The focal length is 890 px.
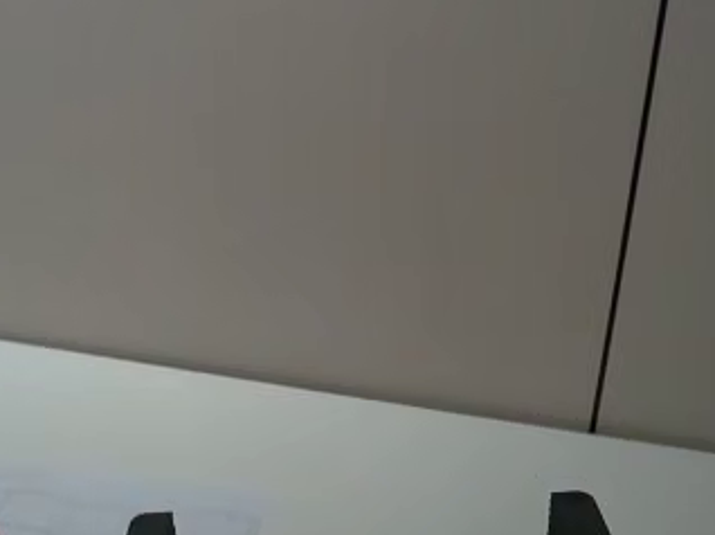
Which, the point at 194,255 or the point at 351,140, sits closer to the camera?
the point at 351,140

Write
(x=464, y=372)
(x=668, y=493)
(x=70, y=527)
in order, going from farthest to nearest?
(x=464, y=372) → (x=668, y=493) → (x=70, y=527)

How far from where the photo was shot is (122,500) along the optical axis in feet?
1.750

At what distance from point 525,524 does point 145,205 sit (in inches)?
13.31

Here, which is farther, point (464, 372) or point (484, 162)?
point (464, 372)

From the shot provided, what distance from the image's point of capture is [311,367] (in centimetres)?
65.3

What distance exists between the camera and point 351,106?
1.879ft

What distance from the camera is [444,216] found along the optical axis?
587 mm

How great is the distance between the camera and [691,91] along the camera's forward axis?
52.4 cm

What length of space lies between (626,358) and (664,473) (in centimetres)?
7.8

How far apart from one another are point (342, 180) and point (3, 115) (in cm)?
25.1

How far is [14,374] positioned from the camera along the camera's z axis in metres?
0.651

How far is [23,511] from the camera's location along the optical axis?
1.710ft

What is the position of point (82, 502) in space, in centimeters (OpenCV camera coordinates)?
(-16.8, 14.3, 52.9)

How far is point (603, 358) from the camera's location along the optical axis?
601 millimetres

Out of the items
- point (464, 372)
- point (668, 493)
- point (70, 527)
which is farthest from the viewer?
point (464, 372)

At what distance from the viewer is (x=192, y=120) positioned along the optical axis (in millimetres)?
600

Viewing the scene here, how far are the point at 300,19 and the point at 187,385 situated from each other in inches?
10.75

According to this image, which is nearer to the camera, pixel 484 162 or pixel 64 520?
pixel 64 520

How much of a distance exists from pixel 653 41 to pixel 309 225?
24.6 centimetres

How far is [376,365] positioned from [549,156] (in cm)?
19.4

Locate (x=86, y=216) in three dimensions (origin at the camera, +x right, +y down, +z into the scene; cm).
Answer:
(-19.9, -3.7, 64.7)

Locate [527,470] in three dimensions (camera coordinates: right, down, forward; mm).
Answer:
(110, 133, 573)
